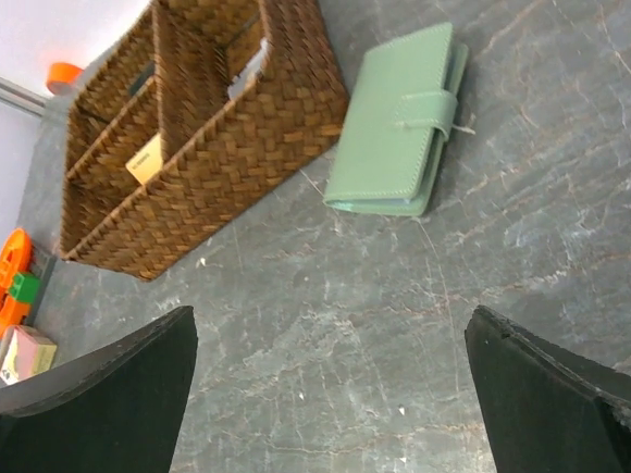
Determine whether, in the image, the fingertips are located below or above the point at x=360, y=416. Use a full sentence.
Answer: The fingertips appear above the point at x=360, y=416 in the image.
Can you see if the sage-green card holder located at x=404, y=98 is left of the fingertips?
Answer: No
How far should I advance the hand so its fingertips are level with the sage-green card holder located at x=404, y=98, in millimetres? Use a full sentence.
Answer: For the fingertips to be even with the sage-green card holder located at x=404, y=98, the arm must advance 162 mm.
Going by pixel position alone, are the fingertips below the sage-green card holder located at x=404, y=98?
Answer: Yes.
